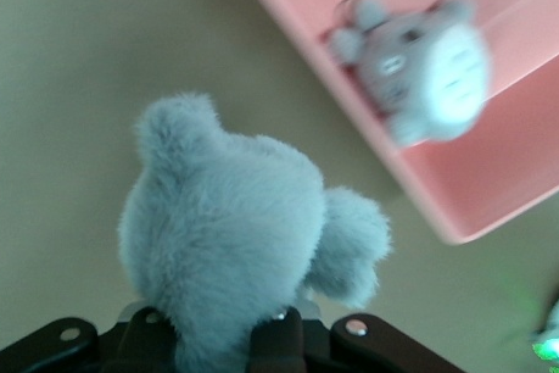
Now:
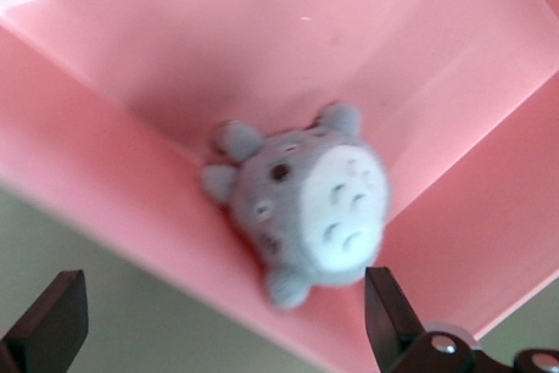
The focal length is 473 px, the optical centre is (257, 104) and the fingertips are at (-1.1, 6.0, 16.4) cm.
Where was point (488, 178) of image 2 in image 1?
out of view
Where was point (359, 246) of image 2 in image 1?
[467, 107]
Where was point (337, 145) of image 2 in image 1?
[460, 23]
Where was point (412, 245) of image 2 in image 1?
[496, 128]
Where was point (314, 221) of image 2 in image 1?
[438, 77]
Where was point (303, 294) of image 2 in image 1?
[418, 137]
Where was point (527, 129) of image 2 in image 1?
out of view
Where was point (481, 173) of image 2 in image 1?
[558, 80]
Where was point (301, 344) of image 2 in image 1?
[413, 175]
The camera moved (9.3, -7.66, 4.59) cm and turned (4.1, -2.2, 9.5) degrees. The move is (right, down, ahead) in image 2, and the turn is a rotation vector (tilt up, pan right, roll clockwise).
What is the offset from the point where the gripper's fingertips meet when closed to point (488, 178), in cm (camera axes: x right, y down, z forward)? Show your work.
Same point in image 1: out of view, so can't triangulate
Estimated depth ≈ 30.6 cm
Right of the camera ≈ 15.1 cm
Down from the camera ≈ 4.9 cm
From the fingertips = (right, down, depth) - fingertips = (15.1, 4.9, 30.6) - (-1.1, 6.0, 16.4) = (16.2, -1.1, 14.2) cm
Would the fingertips close on that exact spot? no
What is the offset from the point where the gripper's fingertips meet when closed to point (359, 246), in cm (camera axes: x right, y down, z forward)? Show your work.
Same point in image 1: (467, 107)
Lens distortion: small
With the camera's turn undone = (467, 107) rotated by (-4.1, 2.2, -9.5) degrees = (490, 104)
Parallax in y = 104 - 246 = -142 px
Pixels from centre = 104 - 104 = 0 px
Depth = (focal length × move down - pixels from centre × move ahead) / parallax = (473 × (-7.66) - 0 × 4.59) / (-142) = (-3623.18 - 0) / (-142) = -3623.18 / (-142) = 25.5 cm
Right of the camera = (x - centre x) × depth / focal length = (359 - 257) × 25.5 / 473 = 5.5 cm
Down from the camera = (y - centre y) × depth / focal length = (246 - 104) × 25.5 / 473 = 7.7 cm
From the fingertips = (right, down, depth) - fingertips = (5.5, 7.7, 25.5) - (-1.1, 6.0, 16.4) = (6.6, 1.7, 9.1) cm
Would the fingertips close on that exact spot? no
